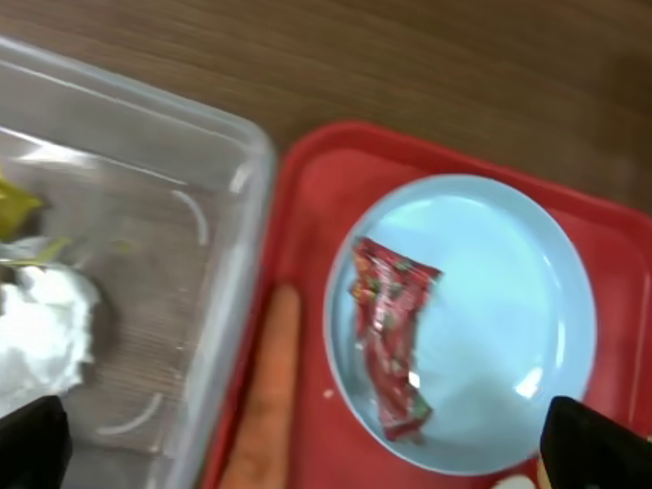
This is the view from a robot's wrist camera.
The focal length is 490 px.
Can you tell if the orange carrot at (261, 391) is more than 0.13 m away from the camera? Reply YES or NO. YES
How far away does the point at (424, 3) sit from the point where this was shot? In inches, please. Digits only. 13.9
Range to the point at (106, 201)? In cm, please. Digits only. 28.4
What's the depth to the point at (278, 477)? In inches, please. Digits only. 10.1
